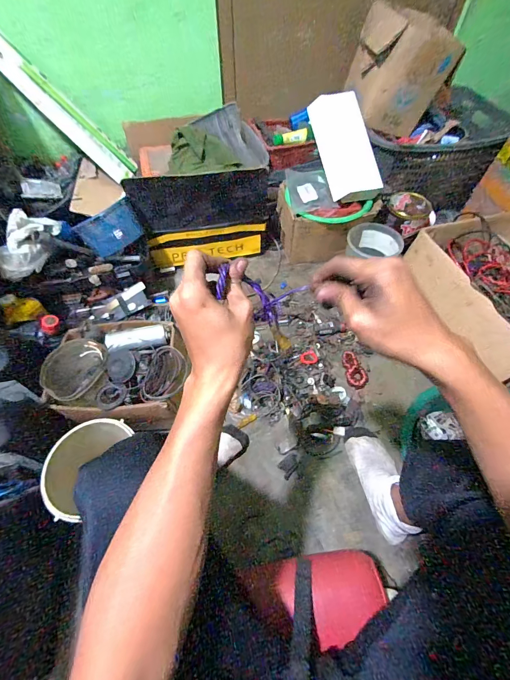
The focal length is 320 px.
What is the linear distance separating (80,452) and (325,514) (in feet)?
1.73

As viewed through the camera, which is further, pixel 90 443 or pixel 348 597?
pixel 90 443

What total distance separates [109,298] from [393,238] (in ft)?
2.93

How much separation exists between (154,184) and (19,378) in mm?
619

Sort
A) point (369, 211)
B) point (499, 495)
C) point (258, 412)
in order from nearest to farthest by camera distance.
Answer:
point (499, 495) → point (258, 412) → point (369, 211)

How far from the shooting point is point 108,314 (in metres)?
0.96

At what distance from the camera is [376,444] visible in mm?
779

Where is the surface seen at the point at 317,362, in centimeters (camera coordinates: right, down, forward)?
(17.8, 6.6, 92.2)

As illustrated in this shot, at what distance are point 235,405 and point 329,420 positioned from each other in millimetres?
246

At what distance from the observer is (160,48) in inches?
38.57

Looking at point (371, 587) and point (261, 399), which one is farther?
point (261, 399)

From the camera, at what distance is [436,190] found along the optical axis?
3.930 feet

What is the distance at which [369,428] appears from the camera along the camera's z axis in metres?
0.82

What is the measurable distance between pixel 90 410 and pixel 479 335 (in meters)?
0.93

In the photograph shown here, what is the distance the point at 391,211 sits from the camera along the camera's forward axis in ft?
3.59

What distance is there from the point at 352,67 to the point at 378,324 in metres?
1.25

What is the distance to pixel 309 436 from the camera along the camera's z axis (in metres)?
0.81

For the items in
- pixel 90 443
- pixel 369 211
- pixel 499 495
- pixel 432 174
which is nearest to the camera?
pixel 499 495

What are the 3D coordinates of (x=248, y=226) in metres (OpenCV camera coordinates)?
(-0.024, -0.397, 1.120)

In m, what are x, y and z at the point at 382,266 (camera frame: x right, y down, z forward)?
(0.103, -0.059, 0.261)

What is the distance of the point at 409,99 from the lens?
99.5 cm

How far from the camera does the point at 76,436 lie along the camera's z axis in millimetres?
628

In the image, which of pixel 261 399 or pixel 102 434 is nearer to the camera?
pixel 102 434
